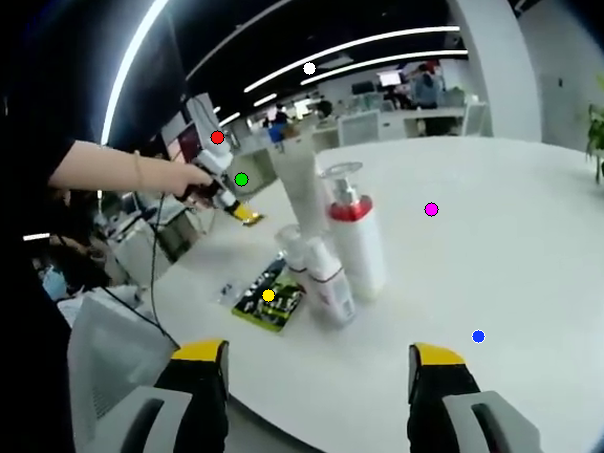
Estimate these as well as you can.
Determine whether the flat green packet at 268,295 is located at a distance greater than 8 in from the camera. Yes.
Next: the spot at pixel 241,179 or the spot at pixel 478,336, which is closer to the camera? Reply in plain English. Closer: the spot at pixel 478,336
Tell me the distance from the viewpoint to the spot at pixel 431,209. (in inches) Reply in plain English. The depth is 15.0 in.
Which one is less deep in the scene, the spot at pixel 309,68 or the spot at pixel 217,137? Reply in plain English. The spot at pixel 217,137 is nearer.
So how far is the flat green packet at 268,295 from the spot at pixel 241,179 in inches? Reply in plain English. Close to 145.8 in.
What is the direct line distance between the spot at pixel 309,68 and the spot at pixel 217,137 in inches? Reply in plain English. 206.7 in or so.
